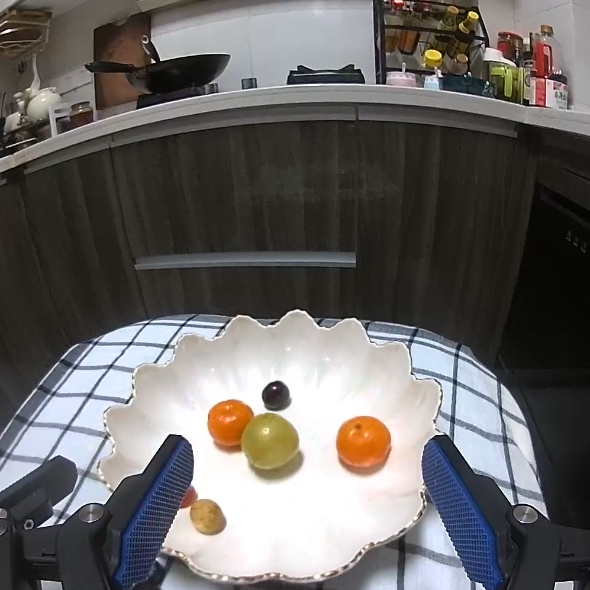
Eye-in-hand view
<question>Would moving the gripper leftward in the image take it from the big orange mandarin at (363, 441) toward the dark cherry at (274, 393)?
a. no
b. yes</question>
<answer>b</answer>
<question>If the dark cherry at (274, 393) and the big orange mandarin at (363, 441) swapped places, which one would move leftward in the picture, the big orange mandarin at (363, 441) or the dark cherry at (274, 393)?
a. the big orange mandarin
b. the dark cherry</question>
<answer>a</answer>
